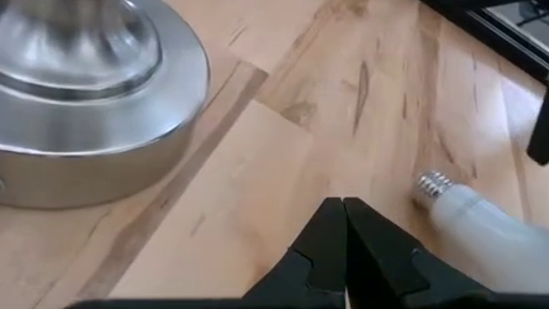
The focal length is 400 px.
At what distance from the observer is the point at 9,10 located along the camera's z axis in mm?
155

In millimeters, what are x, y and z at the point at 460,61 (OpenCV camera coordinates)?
(234, -117, 484)

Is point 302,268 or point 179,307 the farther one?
point 302,268

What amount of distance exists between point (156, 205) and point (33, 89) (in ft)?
0.23

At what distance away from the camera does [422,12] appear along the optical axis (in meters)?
0.54

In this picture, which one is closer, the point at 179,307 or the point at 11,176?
the point at 179,307

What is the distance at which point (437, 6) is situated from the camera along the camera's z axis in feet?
1.81

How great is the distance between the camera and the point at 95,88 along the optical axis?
16.8cm

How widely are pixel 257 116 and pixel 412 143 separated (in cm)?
13.8

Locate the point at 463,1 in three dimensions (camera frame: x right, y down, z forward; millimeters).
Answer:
(264, -213, 536)

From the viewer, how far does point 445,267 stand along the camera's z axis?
6.6cm

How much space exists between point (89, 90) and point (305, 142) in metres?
0.14

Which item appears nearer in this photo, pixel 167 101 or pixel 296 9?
pixel 167 101

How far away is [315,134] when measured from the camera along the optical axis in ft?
0.90

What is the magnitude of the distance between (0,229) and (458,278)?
165mm

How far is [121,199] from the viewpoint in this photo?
18.5 cm

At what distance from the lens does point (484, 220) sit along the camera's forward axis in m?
0.21

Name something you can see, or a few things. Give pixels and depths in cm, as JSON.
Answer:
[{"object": "lightbulb", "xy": [524, 250], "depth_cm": 19.3}]
